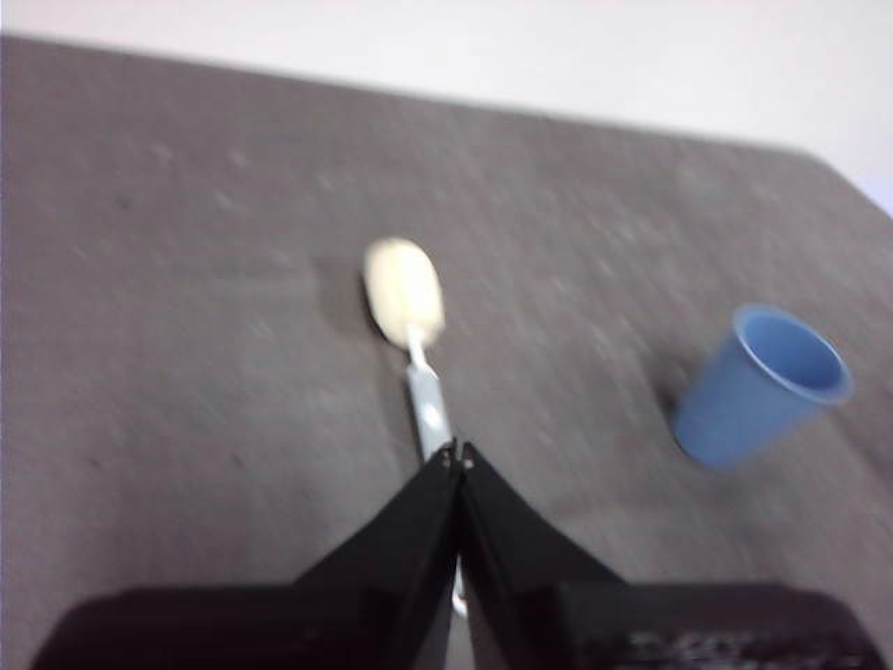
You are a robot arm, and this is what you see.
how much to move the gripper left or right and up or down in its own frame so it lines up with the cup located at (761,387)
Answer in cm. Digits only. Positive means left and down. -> [-19.2, 9.9]
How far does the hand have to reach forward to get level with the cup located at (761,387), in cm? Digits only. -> 25.0
